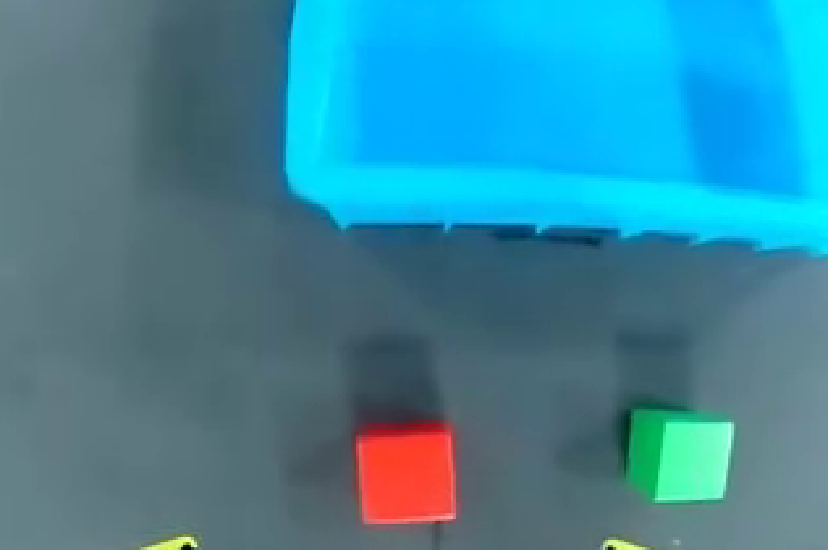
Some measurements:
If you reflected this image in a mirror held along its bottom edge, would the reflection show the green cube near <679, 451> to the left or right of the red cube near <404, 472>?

right

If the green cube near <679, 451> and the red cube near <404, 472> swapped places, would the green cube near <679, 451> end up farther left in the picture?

yes

